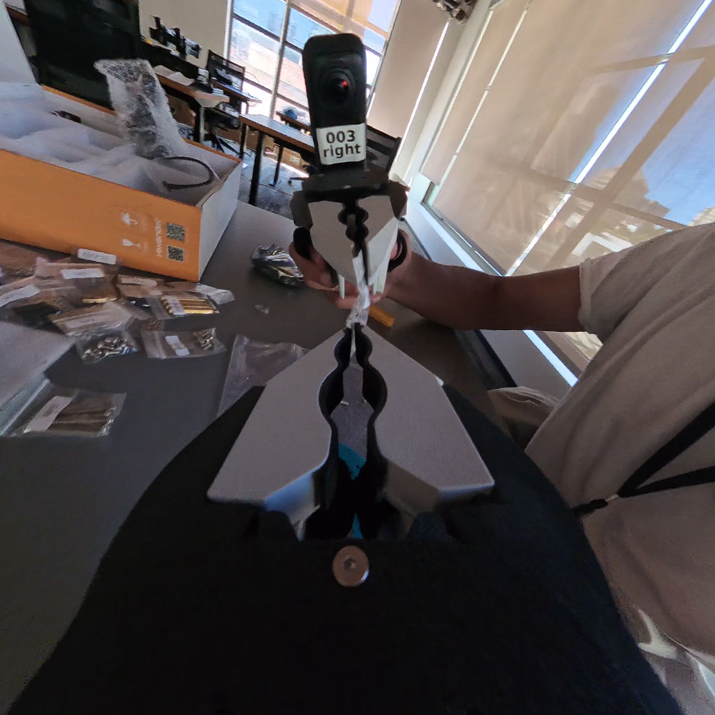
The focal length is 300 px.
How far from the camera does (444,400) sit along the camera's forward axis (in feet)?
0.296

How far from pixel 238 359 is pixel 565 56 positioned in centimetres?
366.6

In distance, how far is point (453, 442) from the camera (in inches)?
3.02

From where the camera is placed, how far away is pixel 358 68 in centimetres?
20.5

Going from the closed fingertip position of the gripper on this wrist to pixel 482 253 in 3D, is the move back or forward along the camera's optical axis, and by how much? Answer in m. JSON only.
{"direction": "forward", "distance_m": 2.683}

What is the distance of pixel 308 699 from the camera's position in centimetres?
3.7

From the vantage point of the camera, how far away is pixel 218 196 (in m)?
0.391

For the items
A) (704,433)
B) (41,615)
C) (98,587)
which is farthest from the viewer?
(704,433)

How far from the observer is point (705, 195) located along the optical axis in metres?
1.340

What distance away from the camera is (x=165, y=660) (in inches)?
1.58

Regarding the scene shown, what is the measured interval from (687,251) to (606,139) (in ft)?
7.615

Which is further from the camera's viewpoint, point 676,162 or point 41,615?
point 676,162

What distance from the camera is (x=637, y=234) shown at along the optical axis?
157.7 cm

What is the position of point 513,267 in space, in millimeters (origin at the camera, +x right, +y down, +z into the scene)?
(1246, -719, 2399)

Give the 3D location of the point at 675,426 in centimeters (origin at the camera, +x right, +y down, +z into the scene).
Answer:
(32.1, 6.9, 30.3)

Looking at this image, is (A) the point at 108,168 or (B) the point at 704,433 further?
(A) the point at 108,168

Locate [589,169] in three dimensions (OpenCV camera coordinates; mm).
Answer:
(1507, -1219, 1950)

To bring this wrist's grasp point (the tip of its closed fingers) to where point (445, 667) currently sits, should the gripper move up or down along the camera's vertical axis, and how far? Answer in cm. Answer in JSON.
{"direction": "down", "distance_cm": 5.6}

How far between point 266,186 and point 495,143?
2602 mm

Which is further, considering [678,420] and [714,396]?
[678,420]

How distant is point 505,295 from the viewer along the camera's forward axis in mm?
465

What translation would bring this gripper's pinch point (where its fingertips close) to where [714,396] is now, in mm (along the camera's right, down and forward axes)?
(334, 51, 128)

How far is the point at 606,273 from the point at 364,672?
1.662ft

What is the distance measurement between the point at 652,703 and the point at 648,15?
3.234 m

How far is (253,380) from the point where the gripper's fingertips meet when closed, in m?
0.162

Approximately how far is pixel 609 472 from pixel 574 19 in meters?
3.757

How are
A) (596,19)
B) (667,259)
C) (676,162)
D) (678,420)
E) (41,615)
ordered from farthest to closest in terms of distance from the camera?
(596,19) → (676,162) → (667,259) → (678,420) → (41,615)
